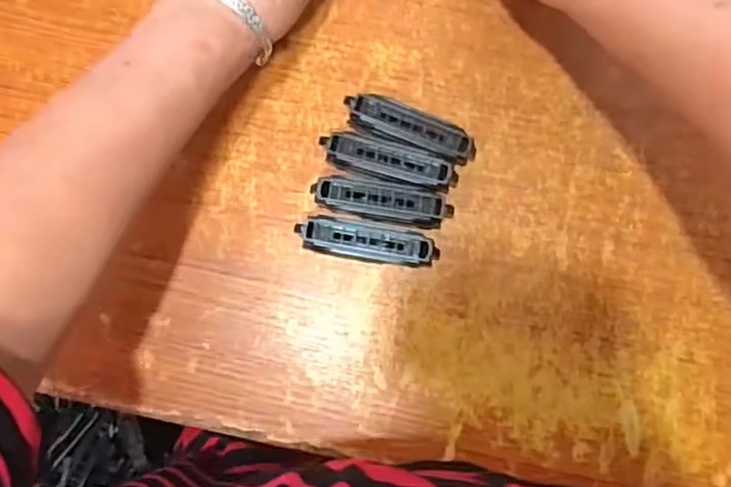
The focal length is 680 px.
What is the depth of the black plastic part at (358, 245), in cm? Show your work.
Edges: (294, 230), (439, 251)
Actual span ≈ 8.6 cm
Span in the image = √((439 - 294)² + (251 - 230)²) = 147 px
Distance from the camera = focal length · actual span / span in the image = 680 · 8.6 / 147 = 39.8 cm
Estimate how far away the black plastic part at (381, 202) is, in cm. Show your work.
Edges: (310, 189), (452, 214)
Actual span ≈ 8.6 cm
Span in the image = √((452 - 310)² + (214 - 189)²) = 144 px
Distance from the camera = focal length · actual span / span in the image = 680 · 8.6 / 144 = 40.6 cm
